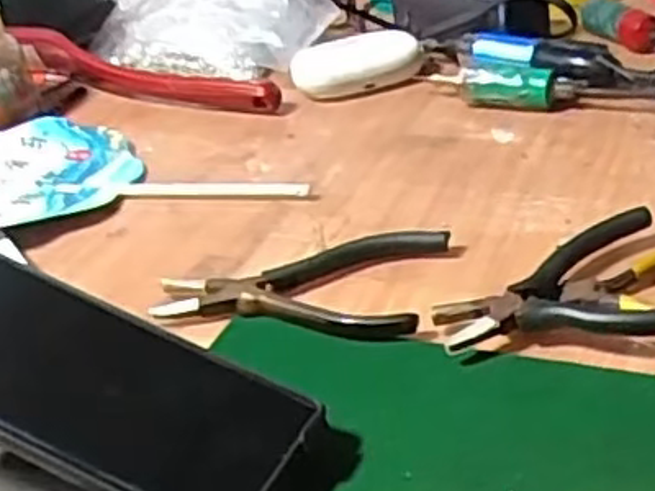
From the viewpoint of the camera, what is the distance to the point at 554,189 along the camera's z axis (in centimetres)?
52.6

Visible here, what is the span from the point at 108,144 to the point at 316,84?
0.476 feet

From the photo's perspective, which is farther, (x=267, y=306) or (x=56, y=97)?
(x=56, y=97)

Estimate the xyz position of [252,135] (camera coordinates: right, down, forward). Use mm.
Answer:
(-48, -74, 662)

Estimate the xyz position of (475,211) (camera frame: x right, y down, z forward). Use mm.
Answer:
(81, -18, 517)

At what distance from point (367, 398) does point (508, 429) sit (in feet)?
0.212

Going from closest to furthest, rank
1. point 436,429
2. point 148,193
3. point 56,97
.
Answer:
1. point 436,429
2. point 148,193
3. point 56,97

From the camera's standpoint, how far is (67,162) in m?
0.663

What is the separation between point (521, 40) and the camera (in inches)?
25.47

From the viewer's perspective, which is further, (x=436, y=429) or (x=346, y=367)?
(x=346, y=367)

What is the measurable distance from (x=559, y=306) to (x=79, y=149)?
0.381 m

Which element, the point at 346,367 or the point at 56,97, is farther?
the point at 56,97

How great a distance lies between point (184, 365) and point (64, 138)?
0.337 metres

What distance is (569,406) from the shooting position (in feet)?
1.257

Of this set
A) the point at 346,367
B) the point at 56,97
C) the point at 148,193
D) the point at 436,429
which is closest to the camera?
the point at 436,429

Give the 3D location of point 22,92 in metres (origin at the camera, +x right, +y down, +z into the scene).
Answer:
(-0.211, -0.106, 0.718)

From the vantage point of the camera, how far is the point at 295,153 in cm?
61.9

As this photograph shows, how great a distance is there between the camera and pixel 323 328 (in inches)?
17.77

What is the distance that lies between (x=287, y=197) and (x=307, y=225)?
35 millimetres

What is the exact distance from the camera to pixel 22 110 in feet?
2.364

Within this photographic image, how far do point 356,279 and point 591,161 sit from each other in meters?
0.166

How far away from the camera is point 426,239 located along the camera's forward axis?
494 millimetres

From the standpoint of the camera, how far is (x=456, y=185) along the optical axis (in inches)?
21.56
